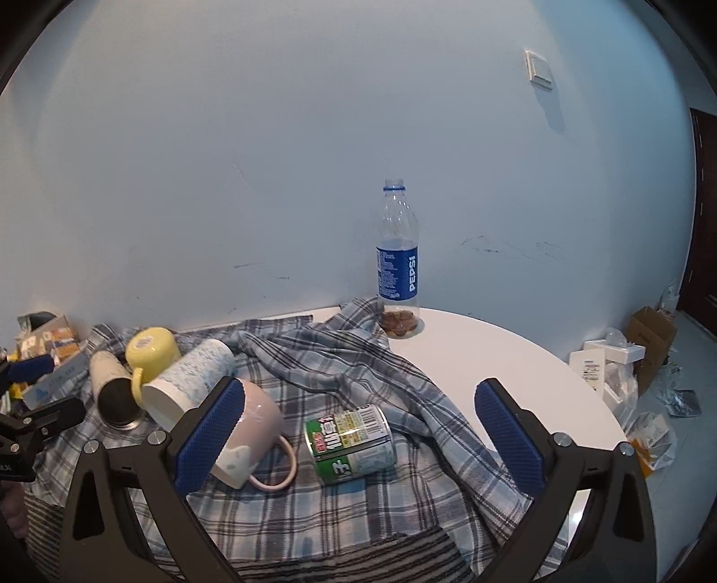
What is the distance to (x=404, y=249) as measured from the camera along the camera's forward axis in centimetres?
37.7

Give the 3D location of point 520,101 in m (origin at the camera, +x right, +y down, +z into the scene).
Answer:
(0.376, -0.455, 0.425)

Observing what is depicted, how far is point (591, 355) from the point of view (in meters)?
0.834

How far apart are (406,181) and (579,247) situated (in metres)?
0.627

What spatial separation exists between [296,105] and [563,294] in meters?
0.888

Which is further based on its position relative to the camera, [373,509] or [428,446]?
[428,446]

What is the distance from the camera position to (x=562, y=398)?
27.4cm

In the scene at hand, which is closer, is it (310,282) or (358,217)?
(358,217)

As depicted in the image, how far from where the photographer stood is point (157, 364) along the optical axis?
291 mm

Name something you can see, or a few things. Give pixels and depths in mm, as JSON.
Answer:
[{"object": "Pepsi bottle", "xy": [398, 265], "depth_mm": 384}, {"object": "open green can", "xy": [352, 441], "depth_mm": 206}, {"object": "pink mug", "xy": [255, 435], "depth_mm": 216}, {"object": "round white table", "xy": [515, 358], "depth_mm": 360}]

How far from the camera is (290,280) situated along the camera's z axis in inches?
20.06

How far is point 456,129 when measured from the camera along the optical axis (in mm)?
440

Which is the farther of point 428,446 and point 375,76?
point 375,76

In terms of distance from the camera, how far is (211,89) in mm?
319

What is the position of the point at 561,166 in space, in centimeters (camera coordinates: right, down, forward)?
(54.0, -35.2, 51.4)

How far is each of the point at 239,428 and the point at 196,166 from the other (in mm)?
421

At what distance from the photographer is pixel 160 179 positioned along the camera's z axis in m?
0.367

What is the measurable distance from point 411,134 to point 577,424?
0.528 metres
